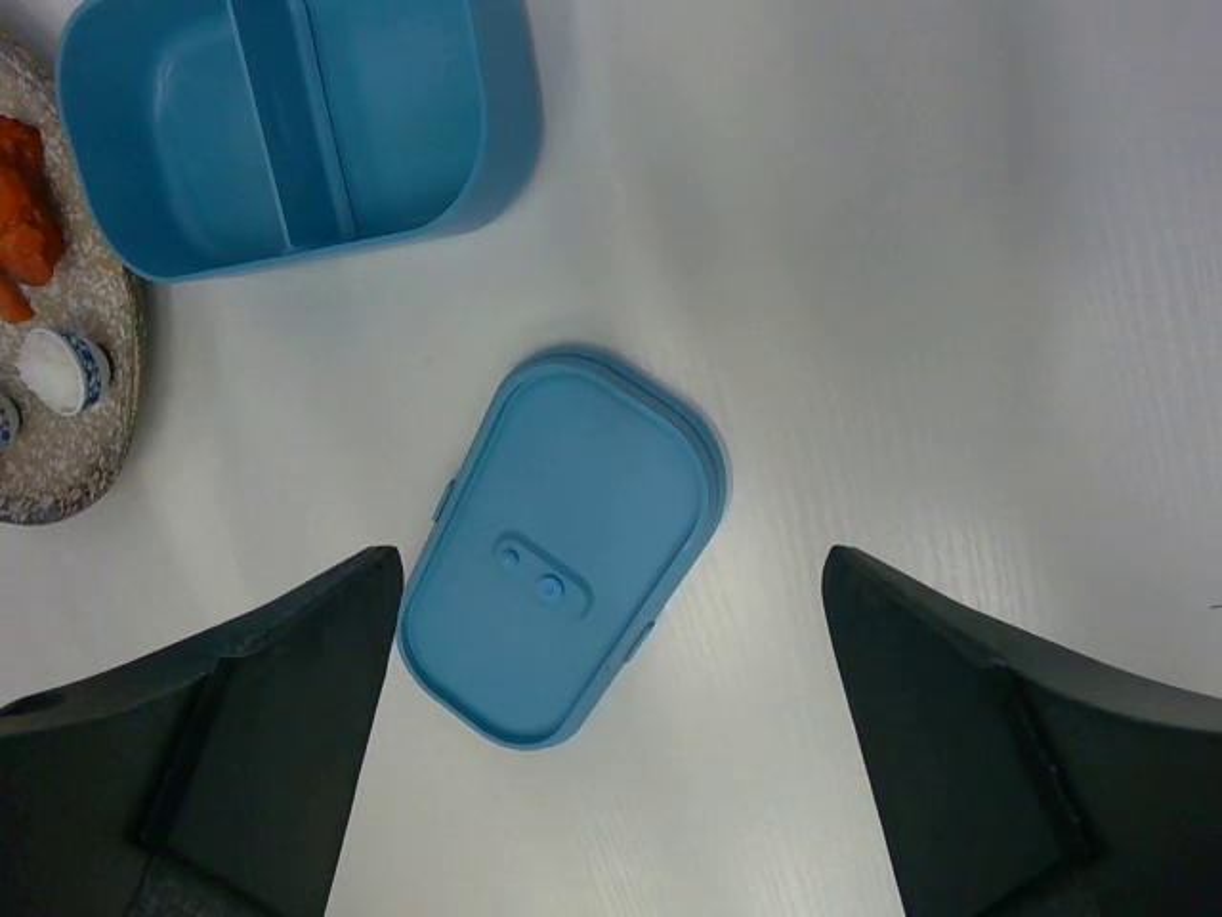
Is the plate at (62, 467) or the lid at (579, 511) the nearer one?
The lid
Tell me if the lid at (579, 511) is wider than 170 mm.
No
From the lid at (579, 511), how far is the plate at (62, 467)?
31.0 cm
